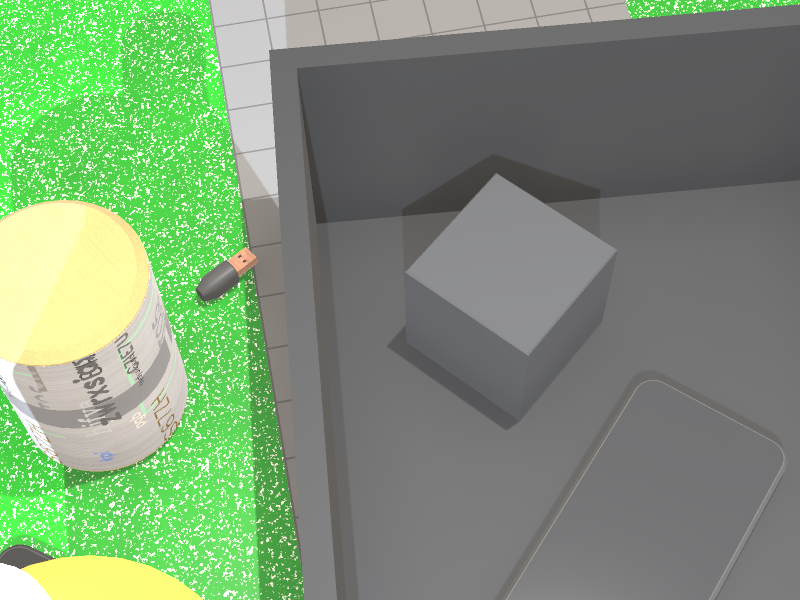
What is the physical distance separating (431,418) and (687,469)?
11.3 centimetres

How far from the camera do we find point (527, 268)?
58.7 cm

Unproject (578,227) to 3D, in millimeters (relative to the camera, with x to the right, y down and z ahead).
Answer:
(75, -31, 597)

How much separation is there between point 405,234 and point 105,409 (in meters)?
0.177

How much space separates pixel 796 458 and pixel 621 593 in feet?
0.338

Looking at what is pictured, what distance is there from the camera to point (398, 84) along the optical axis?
1.934ft

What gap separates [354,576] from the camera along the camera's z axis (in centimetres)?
58.9

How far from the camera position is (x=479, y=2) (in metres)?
0.746

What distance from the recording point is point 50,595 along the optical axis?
0.994 ft

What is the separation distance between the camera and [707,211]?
0.675 m

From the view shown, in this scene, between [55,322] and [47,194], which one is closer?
[55,322]

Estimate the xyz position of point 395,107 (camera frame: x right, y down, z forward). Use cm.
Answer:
(-0.2, -8.2, 60.3)

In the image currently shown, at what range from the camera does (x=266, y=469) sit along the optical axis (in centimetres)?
61.8

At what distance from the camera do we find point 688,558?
0.582m

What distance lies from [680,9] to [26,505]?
415 millimetres

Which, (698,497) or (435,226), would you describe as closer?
(698,497)

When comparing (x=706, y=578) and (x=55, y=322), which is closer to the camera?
(x=55, y=322)

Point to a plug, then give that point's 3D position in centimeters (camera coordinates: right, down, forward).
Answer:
(225, 275), at (-8.1, -1.1, 65.1)
